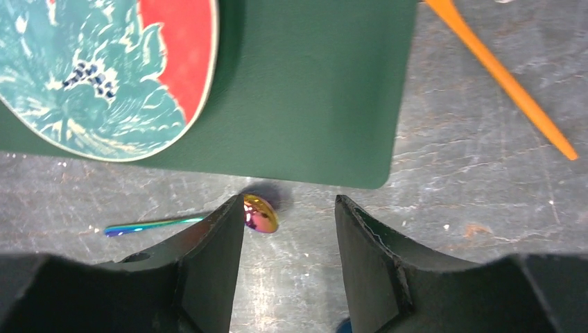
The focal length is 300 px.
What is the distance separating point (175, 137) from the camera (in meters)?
0.226

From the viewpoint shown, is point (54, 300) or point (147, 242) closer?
point (54, 300)

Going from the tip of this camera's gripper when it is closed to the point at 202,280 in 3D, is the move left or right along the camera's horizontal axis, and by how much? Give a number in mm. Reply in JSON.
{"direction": "left", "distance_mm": 22}

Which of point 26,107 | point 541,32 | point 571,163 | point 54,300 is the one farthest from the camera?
point 26,107

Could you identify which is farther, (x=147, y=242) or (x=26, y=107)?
(x=147, y=242)

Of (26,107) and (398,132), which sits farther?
(26,107)

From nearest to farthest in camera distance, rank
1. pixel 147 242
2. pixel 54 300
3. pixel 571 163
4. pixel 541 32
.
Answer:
pixel 54 300
pixel 541 32
pixel 571 163
pixel 147 242

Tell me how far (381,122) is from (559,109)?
0.370 ft

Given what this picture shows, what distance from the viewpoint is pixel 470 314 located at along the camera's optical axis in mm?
43

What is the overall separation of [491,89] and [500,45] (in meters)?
0.027

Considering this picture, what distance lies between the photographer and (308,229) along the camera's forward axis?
271mm

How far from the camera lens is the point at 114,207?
309mm

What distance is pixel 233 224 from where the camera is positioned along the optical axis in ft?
0.390

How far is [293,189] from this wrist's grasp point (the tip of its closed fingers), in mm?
108

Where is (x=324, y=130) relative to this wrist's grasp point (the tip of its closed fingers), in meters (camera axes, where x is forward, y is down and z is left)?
(0.081, -0.045, -0.026)

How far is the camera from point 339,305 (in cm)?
30.0

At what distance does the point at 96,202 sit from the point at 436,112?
333 mm

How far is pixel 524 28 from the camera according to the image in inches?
7.14

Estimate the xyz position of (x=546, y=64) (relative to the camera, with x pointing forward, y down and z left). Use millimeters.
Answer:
(186, -65, -159)

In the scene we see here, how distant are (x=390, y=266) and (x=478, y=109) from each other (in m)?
0.184

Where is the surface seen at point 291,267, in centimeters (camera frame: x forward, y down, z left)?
(29.3, 9.7, 0.1)

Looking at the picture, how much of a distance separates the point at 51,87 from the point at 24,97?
0.95 inches

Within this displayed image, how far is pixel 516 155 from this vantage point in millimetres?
211

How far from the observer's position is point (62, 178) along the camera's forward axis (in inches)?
12.13

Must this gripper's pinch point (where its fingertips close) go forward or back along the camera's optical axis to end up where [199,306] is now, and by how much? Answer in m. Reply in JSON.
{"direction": "back", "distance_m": 0.073}

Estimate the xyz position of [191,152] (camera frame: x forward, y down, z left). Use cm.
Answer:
(26.2, -1.3, 8.8)

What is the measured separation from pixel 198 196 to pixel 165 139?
71mm
